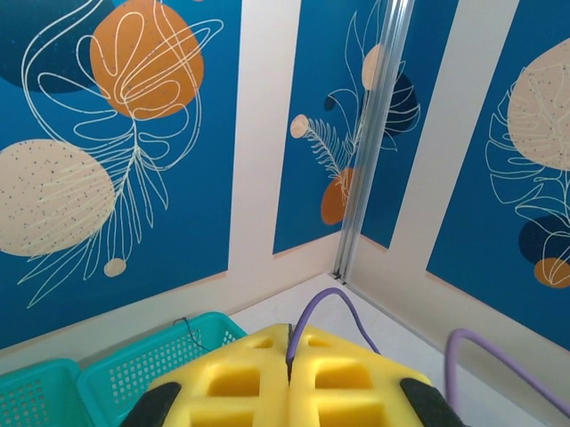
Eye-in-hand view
more distant: pixel 151,352 or pixel 289,361 ... pixel 151,352
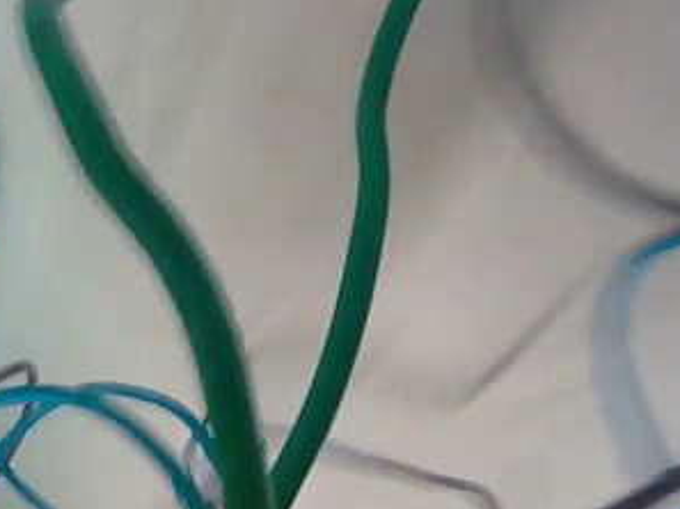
more distant: pixel 671,253 or pixel 246,273 ... pixel 246,273
